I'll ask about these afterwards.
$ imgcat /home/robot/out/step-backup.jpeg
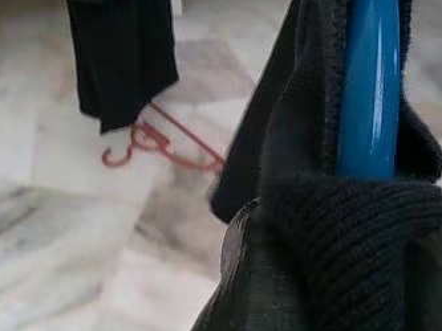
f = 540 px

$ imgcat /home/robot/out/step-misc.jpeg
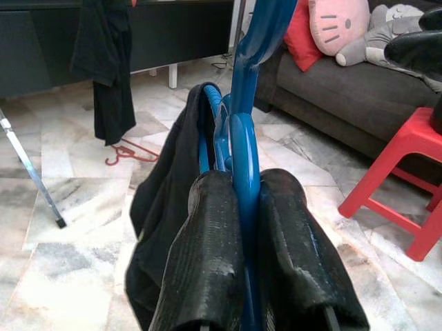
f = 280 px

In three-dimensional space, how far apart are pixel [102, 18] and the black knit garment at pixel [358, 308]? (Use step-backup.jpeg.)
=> 77.9 centimetres
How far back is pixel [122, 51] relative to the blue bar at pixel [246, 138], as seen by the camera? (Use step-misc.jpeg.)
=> 81.1 centimetres
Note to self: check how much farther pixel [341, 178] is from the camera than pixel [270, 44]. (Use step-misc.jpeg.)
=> 121.8 centimetres
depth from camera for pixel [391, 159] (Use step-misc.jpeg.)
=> 94.4 centimetres
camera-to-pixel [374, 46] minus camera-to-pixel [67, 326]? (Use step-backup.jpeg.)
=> -75.9 centimetres
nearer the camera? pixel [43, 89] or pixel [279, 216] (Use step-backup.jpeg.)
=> pixel [279, 216]
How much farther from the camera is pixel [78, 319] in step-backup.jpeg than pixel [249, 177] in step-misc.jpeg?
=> 76.0 centimetres
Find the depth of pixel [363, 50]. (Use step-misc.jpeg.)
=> 126.1 centimetres
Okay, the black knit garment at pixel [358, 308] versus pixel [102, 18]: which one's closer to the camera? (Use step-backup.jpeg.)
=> the black knit garment at pixel [358, 308]
